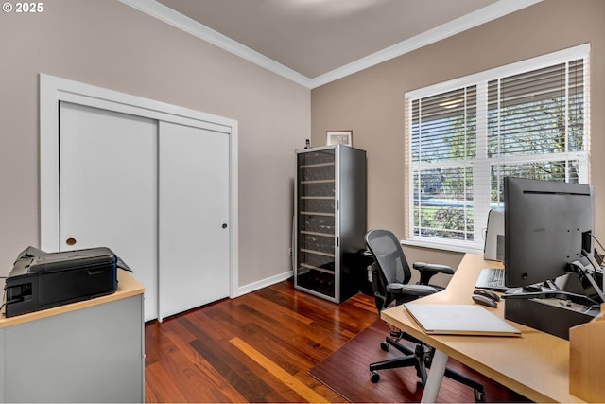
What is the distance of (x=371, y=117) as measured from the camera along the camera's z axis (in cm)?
326

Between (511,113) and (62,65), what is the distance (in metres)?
3.68

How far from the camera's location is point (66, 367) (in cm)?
105

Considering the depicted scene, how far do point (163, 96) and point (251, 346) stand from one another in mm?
2367

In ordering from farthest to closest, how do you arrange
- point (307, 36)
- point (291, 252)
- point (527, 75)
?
point (291, 252), point (307, 36), point (527, 75)

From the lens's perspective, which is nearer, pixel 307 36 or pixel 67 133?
pixel 67 133

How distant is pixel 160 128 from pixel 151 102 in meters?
0.23

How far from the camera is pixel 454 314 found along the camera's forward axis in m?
1.04

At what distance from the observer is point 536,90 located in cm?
221

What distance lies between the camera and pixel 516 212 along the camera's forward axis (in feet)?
2.86

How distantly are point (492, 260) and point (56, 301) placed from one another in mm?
2620

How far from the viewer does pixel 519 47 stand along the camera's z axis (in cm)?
225

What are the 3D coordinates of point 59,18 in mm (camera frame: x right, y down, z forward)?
(-1787, -1347, 1907)

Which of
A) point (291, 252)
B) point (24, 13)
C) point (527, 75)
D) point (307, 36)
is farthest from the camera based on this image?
point (291, 252)

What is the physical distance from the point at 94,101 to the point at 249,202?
1.70 m

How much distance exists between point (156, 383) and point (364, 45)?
11.8ft

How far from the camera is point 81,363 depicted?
1083 millimetres

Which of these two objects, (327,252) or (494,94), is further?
(327,252)

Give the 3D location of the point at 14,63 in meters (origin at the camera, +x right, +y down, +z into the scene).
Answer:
(-1.94, -0.93, 1.75)

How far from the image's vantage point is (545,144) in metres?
2.18

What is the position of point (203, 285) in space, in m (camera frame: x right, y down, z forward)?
(-1.07, 0.90, 2.81)

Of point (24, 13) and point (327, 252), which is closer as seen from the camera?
point (24, 13)

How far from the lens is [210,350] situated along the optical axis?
2.05 m
